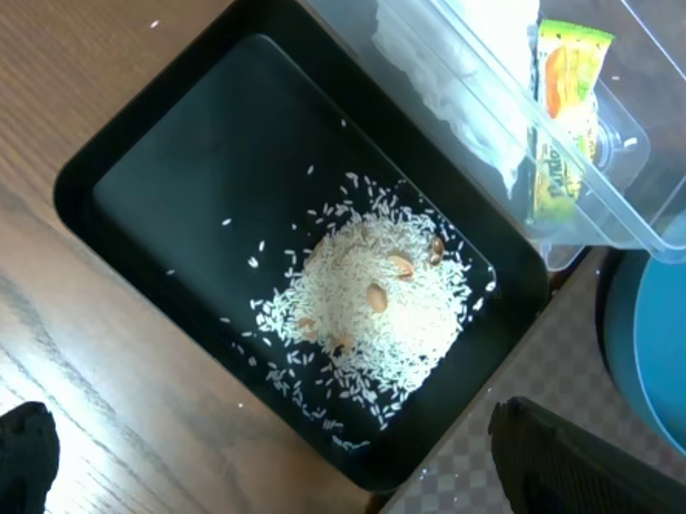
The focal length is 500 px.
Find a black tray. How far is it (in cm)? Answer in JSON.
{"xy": [261, 108], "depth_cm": 33.1}
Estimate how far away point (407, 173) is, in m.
0.35
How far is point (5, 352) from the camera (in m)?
0.30
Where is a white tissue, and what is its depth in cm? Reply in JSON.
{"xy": [424, 47], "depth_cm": 30.3}
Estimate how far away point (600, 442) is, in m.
0.07
